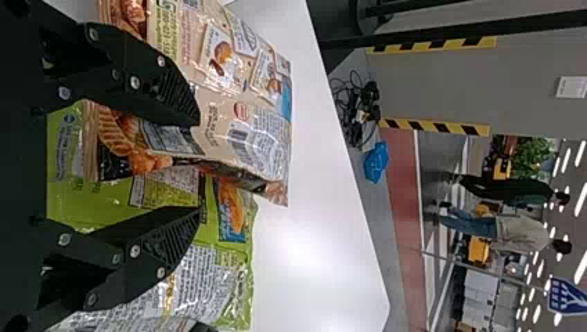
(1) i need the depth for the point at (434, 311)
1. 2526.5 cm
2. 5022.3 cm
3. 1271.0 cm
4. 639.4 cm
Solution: 4
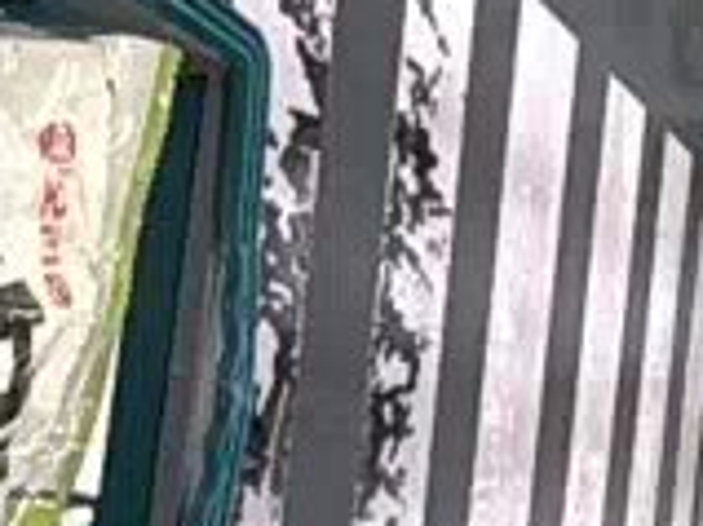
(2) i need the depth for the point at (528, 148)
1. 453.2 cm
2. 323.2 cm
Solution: 2
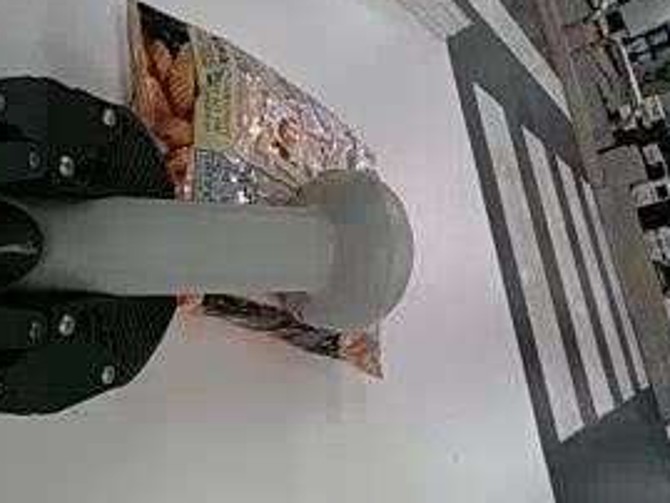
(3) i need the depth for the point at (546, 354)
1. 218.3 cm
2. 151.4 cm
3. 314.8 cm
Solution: 3
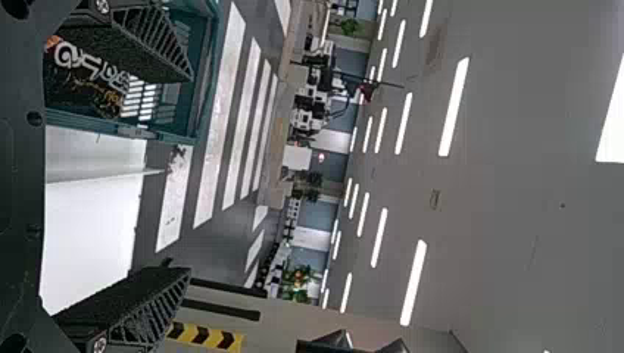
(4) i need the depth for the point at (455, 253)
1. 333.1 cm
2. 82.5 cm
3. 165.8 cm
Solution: 1
